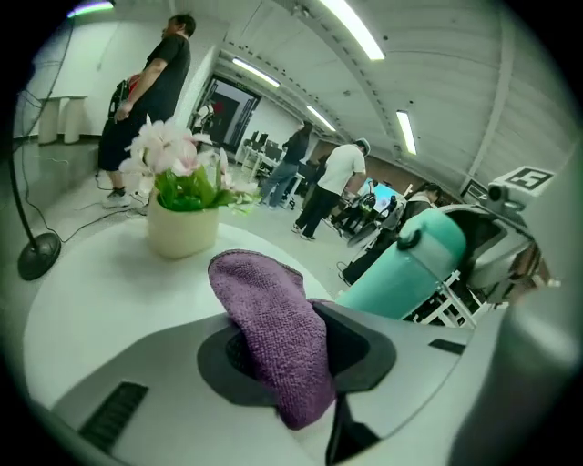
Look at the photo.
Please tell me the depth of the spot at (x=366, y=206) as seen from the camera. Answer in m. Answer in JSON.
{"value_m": 2.92}
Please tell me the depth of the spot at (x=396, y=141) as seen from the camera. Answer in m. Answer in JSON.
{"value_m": 2.46}
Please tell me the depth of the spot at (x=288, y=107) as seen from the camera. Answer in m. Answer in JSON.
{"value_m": 3.62}
